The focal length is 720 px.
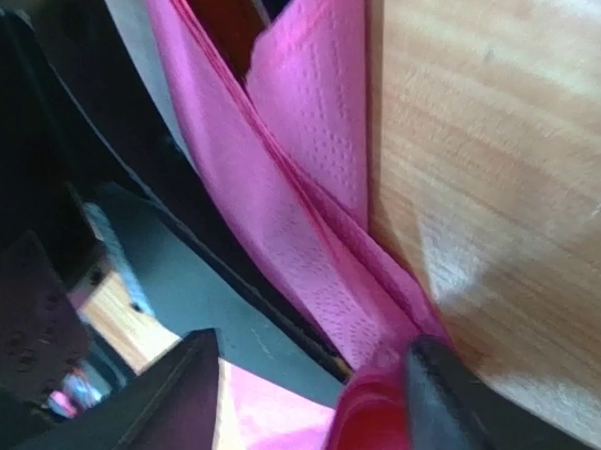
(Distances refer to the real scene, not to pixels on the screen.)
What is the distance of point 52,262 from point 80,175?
27 millimetres

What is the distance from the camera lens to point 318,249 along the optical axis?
14.7 cm

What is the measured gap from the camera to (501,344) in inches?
5.14

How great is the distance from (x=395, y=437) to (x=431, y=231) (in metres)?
0.059

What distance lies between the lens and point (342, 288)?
0.150m

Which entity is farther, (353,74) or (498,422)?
(353,74)

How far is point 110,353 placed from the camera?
20.15 inches

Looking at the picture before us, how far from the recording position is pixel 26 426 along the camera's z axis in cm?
13.7

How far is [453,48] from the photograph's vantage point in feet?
0.336

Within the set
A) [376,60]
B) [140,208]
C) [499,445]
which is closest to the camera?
[499,445]

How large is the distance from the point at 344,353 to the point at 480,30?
0.091m

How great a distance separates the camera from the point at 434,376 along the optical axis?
11.4cm

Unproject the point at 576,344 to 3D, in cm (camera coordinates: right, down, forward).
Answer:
(4.5, 1.9, 11.4)

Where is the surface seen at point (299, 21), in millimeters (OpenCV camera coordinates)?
(0, -31, 112)

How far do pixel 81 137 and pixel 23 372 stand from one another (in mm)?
65

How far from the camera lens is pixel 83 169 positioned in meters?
0.165

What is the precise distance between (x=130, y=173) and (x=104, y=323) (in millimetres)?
321

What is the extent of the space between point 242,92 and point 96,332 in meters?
0.406

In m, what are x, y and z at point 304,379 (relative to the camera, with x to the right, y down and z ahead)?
(0.001, 0.040, 0.181)

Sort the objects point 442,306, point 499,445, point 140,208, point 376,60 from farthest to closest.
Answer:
point 140,208
point 442,306
point 376,60
point 499,445

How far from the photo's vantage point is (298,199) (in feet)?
0.462

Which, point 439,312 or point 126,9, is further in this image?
point 126,9

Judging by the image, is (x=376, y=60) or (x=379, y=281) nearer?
(x=376, y=60)
